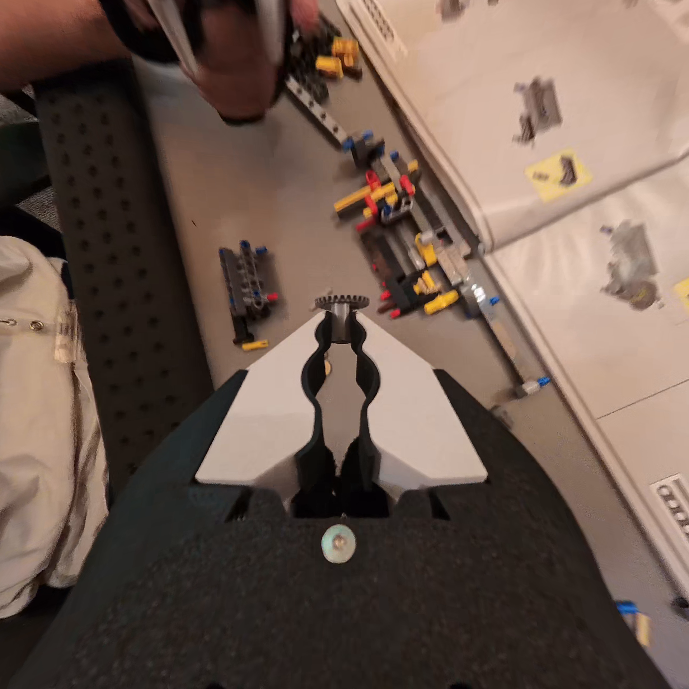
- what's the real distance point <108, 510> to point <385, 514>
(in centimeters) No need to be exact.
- about 29 cm
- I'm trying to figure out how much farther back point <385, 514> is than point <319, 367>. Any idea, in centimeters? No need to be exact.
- about 11 cm
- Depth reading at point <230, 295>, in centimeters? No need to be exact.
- about 21 cm
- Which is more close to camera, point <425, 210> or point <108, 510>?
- point <425, 210>
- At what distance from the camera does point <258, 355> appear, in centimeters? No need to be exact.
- about 24 cm
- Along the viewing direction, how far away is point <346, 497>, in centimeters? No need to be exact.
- about 22 cm
